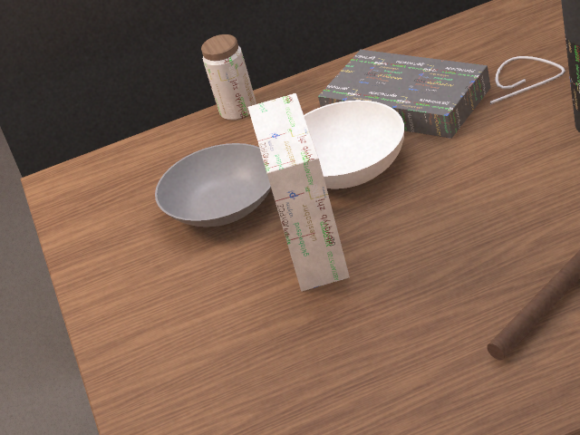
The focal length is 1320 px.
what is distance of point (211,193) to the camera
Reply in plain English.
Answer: It's roughly 6.5ft from the lens.
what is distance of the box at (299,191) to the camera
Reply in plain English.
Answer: It's roughly 5.5ft from the lens.
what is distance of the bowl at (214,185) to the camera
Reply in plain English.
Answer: It's roughly 6.5ft from the lens.
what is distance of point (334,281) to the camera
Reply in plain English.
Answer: It's roughly 5.8ft from the lens.
